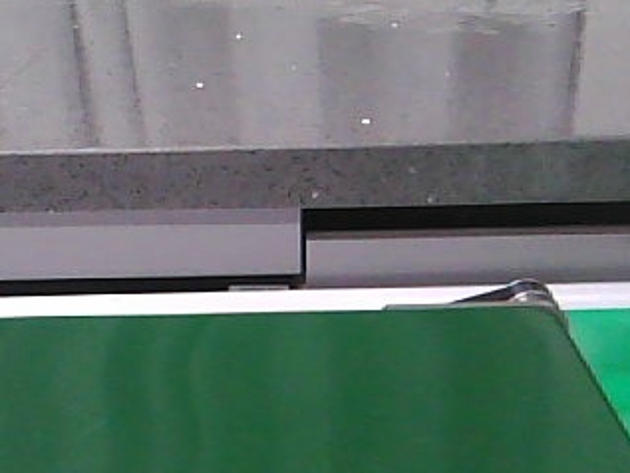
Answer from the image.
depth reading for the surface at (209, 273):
61.1 cm.
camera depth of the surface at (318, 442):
33.4 cm.
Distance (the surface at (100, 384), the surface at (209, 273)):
24.3 cm.
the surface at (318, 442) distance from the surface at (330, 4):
71.3 cm.
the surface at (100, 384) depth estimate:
37.1 cm.
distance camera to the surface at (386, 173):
57.1 cm.
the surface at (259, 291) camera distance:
60.9 cm.
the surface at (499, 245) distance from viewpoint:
60.3 cm.
